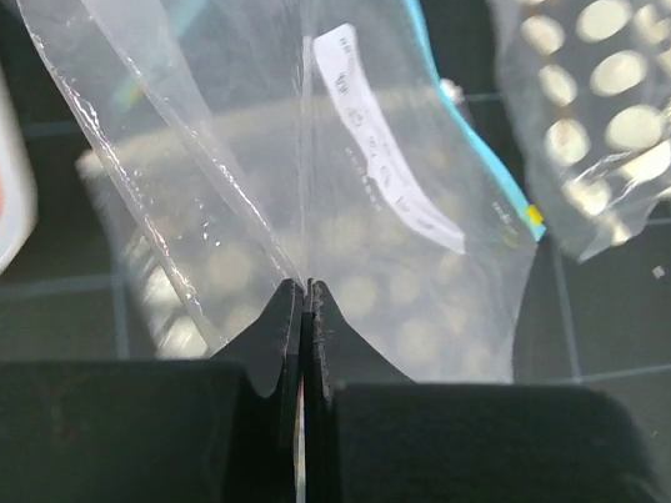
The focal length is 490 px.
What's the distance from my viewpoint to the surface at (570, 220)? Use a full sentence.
Measured from the camera, the surface at (570, 220) is 334 mm away.
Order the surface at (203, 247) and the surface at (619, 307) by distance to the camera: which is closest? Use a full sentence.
In the depth comparison of the surface at (203, 247) and the surface at (619, 307), the closer one is the surface at (203, 247).
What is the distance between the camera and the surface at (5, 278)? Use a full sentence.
The camera is separated from the surface at (5, 278) by 307 mm.
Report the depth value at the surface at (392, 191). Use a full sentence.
From where the picture was taken, the surface at (392, 191) is about 343 mm away.
